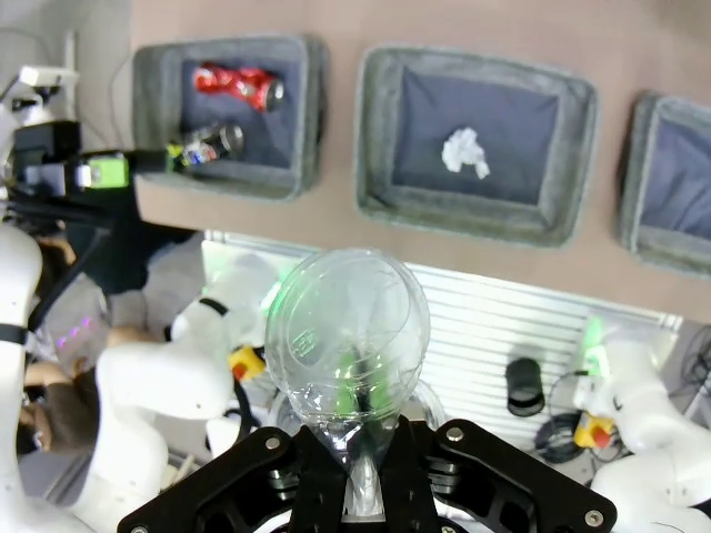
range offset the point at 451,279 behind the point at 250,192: 8.5 inches.
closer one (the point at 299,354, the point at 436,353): The point at 299,354.
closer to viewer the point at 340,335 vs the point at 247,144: The point at 340,335.
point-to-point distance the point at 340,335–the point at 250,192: 18.8 inches.
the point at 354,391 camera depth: 4.2 inches.
